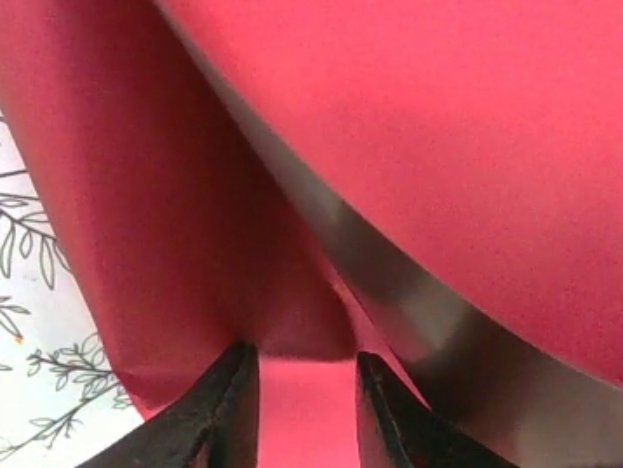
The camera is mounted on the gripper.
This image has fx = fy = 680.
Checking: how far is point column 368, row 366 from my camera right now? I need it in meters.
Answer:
I'd estimate 0.13 m.
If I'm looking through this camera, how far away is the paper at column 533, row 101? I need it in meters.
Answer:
The depth is 0.14 m.
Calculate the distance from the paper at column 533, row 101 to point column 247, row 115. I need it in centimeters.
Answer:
approx 6 cm
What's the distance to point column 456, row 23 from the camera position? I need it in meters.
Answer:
I'd say 0.14 m.
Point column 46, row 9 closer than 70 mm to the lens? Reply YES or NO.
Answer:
NO
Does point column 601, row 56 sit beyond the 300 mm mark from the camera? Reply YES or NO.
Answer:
NO
